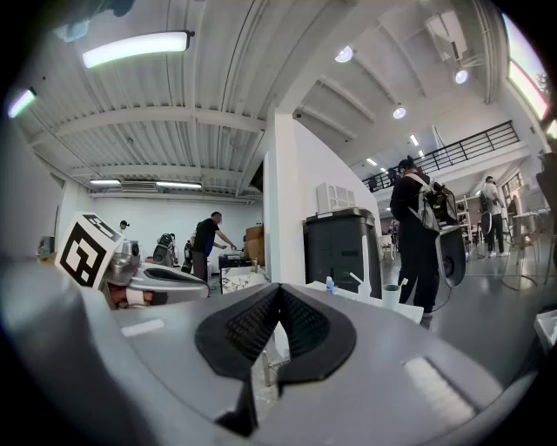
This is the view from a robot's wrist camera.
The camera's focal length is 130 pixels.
(1) What's the additional depth of the point at (366, 116) compared with the cup at (391, 293)? Measure in meters. Round it. Format: JSON
Solution: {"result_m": 3.7}
(2) Please tell me the depth of the blue bottle at (330, 283) as seen from the camera. Measure in meters. Round it. Format: JSON
Solution: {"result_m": 0.7}
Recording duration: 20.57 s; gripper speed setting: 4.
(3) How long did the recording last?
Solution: The recording lasted 20.57 s.
(4) Is the point at (188, 134) less than 3 meters from the camera? Format: JSON
Solution: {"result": true}
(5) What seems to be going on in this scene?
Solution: People are standing and working in a large workshop-like room while a gripper is held open over a light surface.
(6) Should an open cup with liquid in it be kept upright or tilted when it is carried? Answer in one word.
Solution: Upright
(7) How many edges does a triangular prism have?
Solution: Nine edges
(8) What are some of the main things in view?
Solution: People, a gripper, a marker cube, a dark bin, ceiling lights
